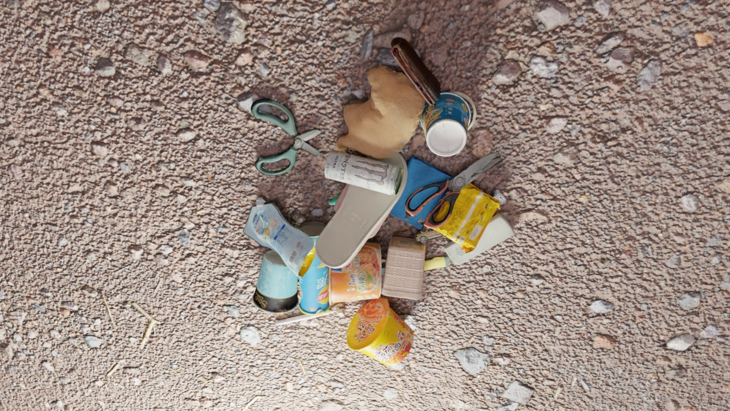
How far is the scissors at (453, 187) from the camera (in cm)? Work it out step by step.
Edges: (404, 209), (501, 155)
True span across the line of sight ~ 22.0 cm
Apparent span = sqrt((501 - 404)**2 + (209 - 155)**2) = 111 px
Focal length ~ 520 px
Depth = focal length * true span / apparent span = 520 * 22.0 / 111 = 103.1 cm
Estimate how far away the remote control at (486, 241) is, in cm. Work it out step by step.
Edges: (449, 257), (509, 222)
True span across the line of sight ~ 15.0 cm
Apparent span = sqrt((509 - 449)**2 + (257 - 222)**2) = 69 px
Depth = focal length * true span / apparent span = 520 * 15.0 / 69 = 113.0 cm
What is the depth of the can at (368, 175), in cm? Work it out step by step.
Edges: (325, 162), (400, 182)
True span across the line of sight ~ 15.1 cm
Apparent span = sqrt((400 - 325)**2 + (182 - 162)**2) = 78 px
Depth = focal length * true span / apparent span = 520 * 15.1 / 78 = 100.7 cm
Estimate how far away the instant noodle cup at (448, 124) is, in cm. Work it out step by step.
Edges: (448, 91), (448, 156)
True span across the line of sight ~ 11.9 cm
Apparent span = 156 - 91 = 65 px
Depth = focal length * true span / apparent span = 520 * 11.9 / 65 = 95.2 cm
